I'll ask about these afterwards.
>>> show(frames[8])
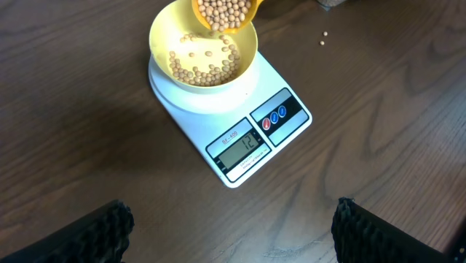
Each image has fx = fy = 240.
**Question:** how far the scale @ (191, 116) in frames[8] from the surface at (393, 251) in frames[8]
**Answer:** 25.5 cm.

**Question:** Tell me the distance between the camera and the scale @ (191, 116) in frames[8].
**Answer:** 29.6 cm.

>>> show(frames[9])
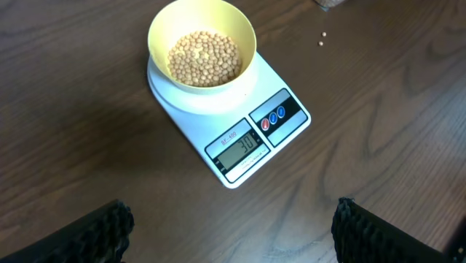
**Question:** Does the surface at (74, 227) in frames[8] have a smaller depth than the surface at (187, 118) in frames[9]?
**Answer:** Yep.

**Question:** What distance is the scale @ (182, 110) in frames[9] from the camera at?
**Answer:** 29.2 cm.

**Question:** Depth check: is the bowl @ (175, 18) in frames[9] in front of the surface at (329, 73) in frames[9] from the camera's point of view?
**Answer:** Yep.

